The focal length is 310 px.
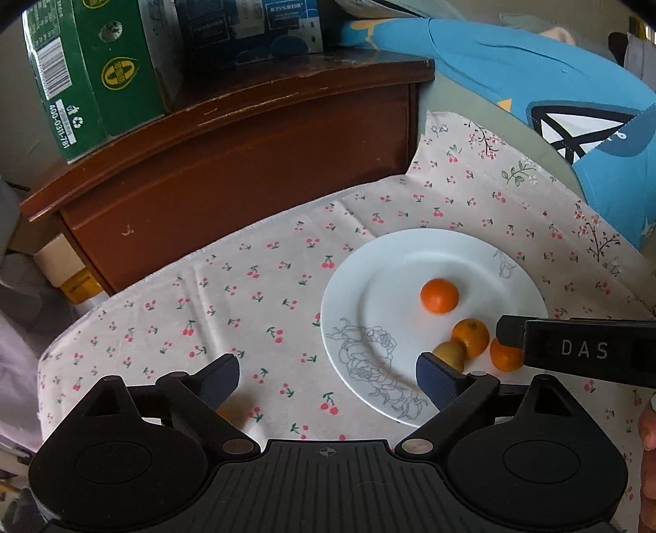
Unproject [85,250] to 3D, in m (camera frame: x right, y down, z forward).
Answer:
(-0.270, -0.037, 0.259)

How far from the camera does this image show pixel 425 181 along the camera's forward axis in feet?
1.263

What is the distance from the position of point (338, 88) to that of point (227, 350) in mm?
278

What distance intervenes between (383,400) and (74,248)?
1.145ft

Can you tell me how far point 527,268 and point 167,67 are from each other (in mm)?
456

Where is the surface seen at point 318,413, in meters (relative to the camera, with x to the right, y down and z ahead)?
(-0.008, 0.096, 0.213)

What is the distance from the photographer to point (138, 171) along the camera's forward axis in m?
0.241

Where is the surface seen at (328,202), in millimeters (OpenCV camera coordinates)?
(-1, -100, 370)

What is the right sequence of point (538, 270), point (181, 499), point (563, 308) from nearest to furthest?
point (181, 499), point (563, 308), point (538, 270)

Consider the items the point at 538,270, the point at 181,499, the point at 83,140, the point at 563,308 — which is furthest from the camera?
the point at 538,270

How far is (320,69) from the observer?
25.4cm

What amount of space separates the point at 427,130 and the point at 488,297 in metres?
0.230

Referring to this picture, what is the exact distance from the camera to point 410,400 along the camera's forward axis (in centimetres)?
20.1

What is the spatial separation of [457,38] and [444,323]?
0.315 meters

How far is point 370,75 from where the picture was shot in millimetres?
275

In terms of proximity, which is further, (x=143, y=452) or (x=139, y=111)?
(x=139, y=111)

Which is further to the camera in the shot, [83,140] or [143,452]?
[83,140]

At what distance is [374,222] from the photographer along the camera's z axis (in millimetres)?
344

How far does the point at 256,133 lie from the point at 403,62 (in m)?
0.189

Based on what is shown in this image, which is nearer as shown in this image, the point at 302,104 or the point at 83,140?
the point at 83,140

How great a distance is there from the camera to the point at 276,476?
0.051 metres

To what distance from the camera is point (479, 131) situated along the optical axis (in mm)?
285

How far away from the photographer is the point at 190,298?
0.970 feet
